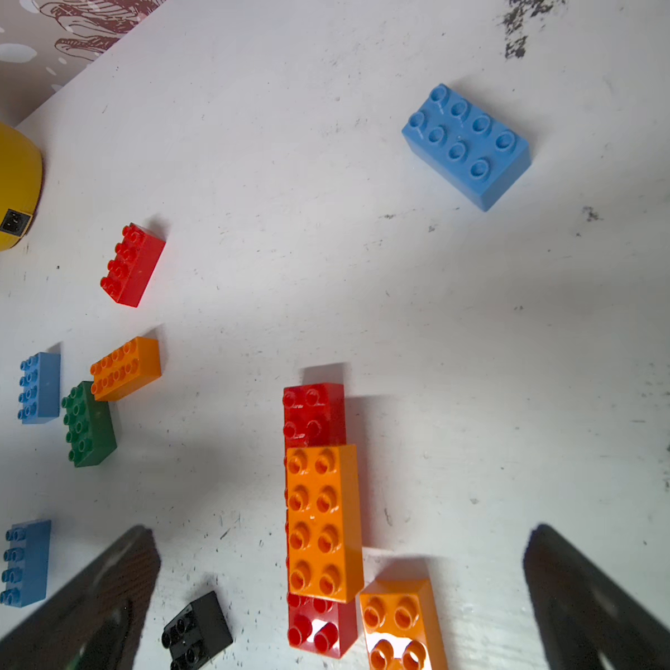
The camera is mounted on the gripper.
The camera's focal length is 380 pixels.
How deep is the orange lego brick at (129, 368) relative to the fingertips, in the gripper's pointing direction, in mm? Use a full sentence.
Moving straight along its axis, the tool tip reaches the level of the orange lego brick at (129, 368) after 195 mm.
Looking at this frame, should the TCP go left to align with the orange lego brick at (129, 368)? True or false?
True.
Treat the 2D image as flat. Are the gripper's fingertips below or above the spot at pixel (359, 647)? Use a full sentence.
In the 2D image, the gripper's fingertips are above the spot at pixel (359, 647).
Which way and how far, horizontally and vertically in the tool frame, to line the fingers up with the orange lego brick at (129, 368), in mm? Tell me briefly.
Move the gripper 173 mm left and 73 mm down.
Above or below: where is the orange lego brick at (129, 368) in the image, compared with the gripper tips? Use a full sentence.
The orange lego brick at (129, 368) appears above the gripper tips in the image.
